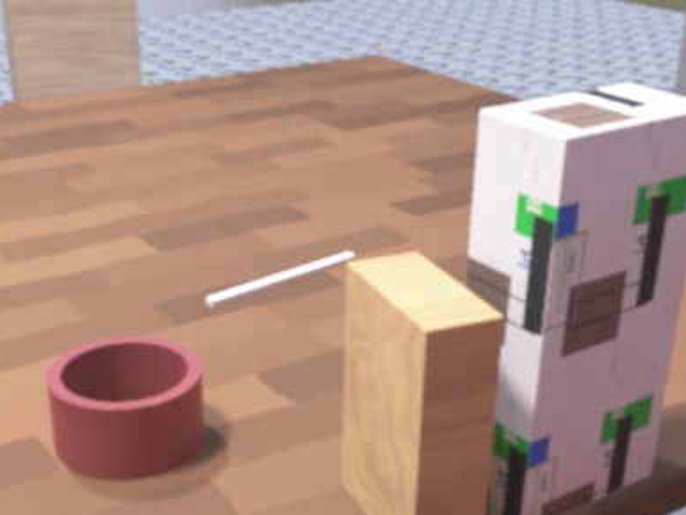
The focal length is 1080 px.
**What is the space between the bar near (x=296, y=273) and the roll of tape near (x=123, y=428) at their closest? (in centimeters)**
15.2

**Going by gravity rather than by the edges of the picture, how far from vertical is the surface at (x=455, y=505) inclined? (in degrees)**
0

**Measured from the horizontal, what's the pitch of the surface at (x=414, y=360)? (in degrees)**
90

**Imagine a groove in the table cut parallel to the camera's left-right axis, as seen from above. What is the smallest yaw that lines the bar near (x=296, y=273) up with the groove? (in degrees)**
42

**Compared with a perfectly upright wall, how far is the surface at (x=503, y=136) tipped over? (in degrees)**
0

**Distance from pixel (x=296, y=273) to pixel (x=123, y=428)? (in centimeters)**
31.2

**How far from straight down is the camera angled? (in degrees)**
68

